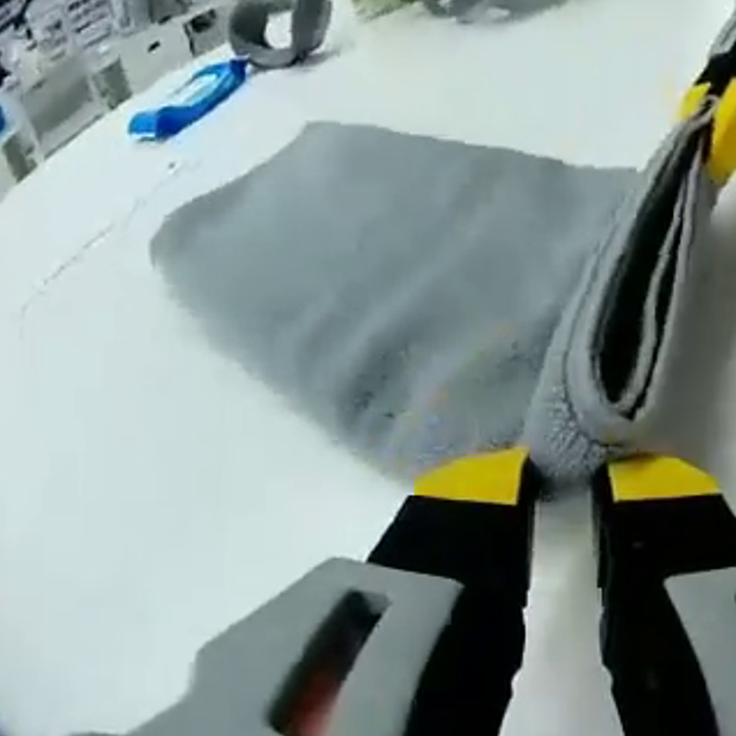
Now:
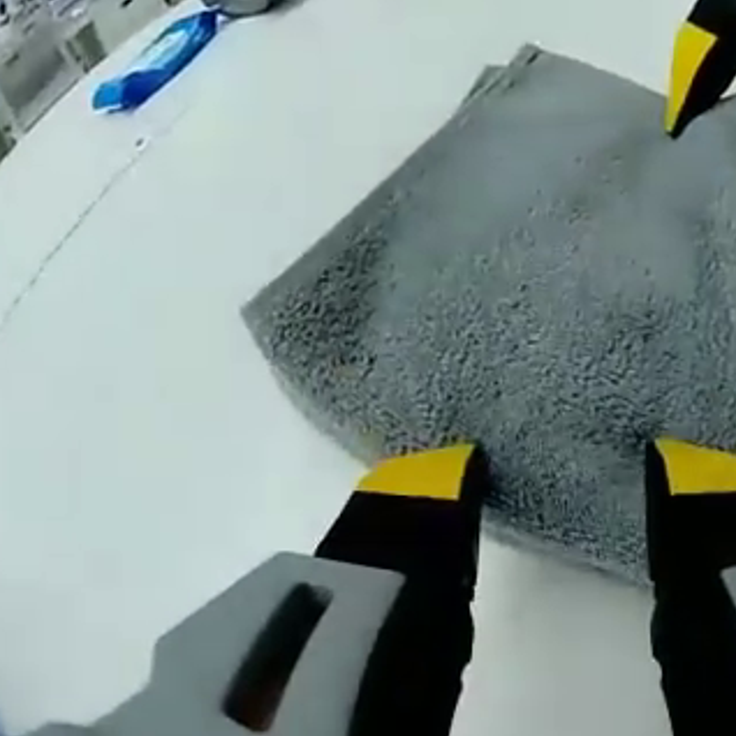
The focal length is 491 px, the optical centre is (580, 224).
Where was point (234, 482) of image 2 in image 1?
[237, 426]
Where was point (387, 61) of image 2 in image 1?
[398, 115]
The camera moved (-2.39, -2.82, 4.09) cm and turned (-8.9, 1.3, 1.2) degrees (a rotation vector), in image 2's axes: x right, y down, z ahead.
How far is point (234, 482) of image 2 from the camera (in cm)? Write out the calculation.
In image 1: (237, 426)
Lens distortion: too large to triangulate
Depth ≈ 12.3 cm
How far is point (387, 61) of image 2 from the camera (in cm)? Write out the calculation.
In image 1: (398, 115)
Lens distortion: too large to triangulate
Depth ≈ 31.4 cm
